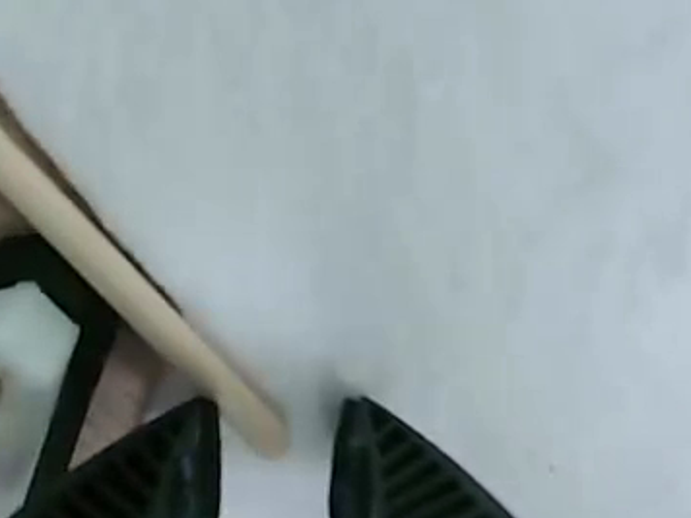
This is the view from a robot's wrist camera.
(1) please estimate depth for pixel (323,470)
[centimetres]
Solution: 12.1 cm
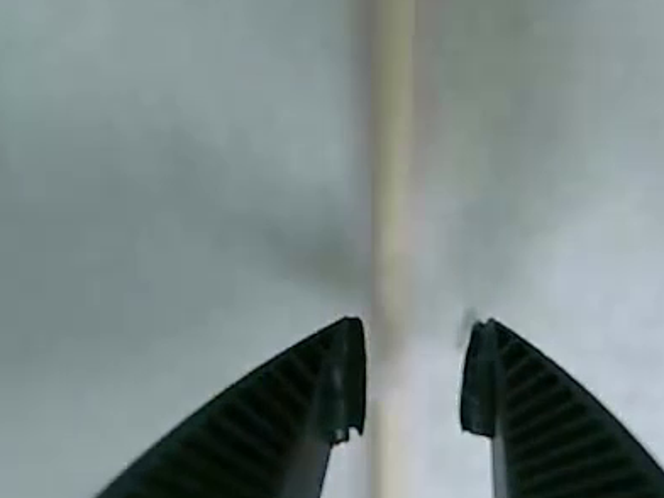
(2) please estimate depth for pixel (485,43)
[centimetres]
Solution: 12.0 cm
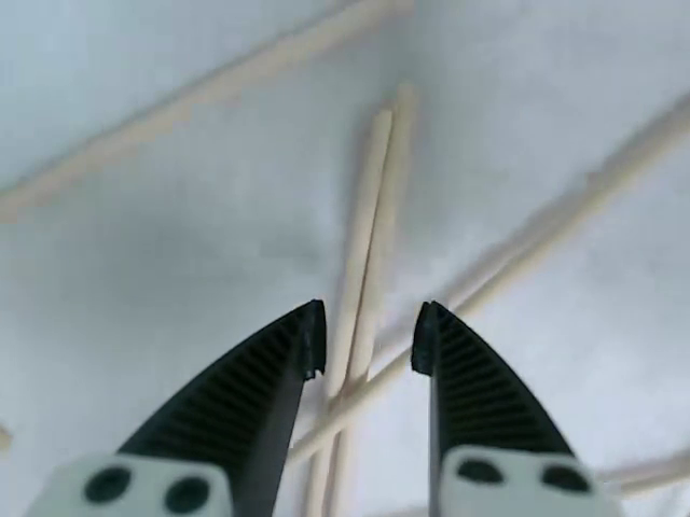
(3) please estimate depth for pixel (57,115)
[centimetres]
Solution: 12.7 cm
